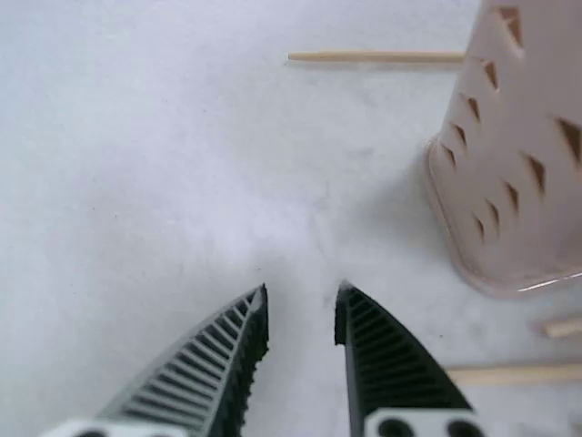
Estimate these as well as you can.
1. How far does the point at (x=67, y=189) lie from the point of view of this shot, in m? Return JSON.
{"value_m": 0.202}
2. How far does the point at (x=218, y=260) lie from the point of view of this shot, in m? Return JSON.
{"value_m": 0.184}
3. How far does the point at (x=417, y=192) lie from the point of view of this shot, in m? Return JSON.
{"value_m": 0.181}
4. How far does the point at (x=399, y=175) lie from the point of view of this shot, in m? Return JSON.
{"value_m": 0.183}
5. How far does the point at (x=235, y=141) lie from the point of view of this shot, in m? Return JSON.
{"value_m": 0.197}
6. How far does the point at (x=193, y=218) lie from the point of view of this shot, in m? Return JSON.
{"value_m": 0.191}
